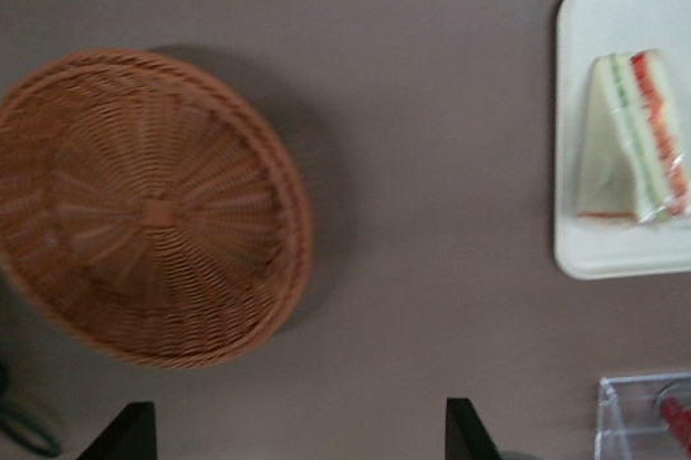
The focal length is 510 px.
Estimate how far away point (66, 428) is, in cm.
59.6
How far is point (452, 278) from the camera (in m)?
0.499
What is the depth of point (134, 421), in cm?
12.8
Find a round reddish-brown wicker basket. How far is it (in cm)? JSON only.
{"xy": [144, 209], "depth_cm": 46.7}
